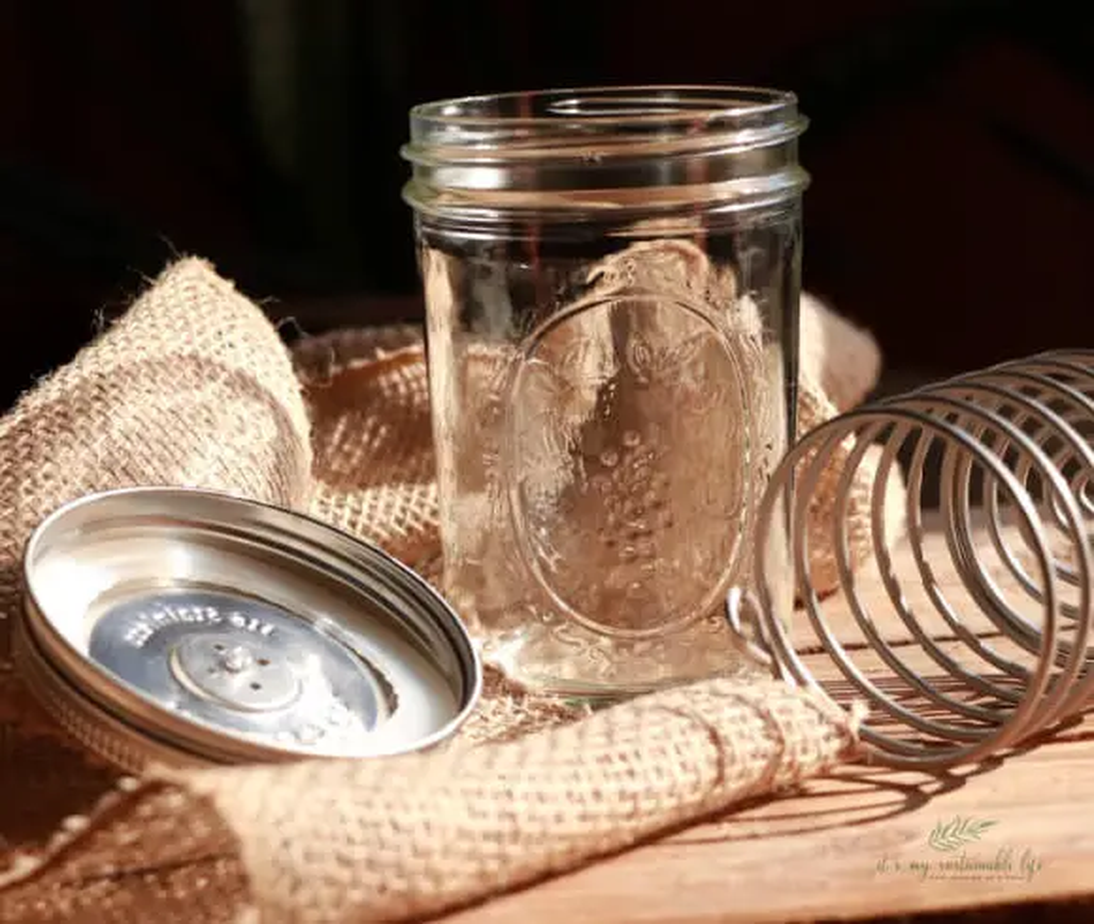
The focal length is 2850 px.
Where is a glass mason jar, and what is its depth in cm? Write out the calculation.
Position in the image: (608, 364)
Edges: (596, 693), (613, 93)
Apparent span = sqrt((613 - 596)^2 + (693 - 93)^2) = 600 px
Physical span ≈ 12.8 cm
Distance from the camera = focal length * physical span / apparent span = 2850 * 12.8 / 600 = 60.8 cm
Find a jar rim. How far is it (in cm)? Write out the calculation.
Position in the image: (604, 149)
Edges: (404, 157), (796, 138)
Apparent span = sqrt((796 - 404)^2 + (157 - 138)^2) = 392 px
Physical span ≈ 8.1 cm
Distance from the camera = focal length * physical span / apparent span = 2850 * 8.1 / 392 = 58.9 cm
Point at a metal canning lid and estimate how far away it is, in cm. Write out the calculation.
Position in the image: (234, 636)
Edges: (27, 598), (480, 677)
Apparent span = sqrt((480 - 27)^2 + (677 - 598)^2) = 460 px
Physical span ≈ 8.9 cm
Distance from the camera = focal length * physical span / apparent span = 2850 * 8.9 / 460 = 55.1 cm
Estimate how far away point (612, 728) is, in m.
0.544
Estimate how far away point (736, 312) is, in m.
0.603
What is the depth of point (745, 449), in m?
0.609
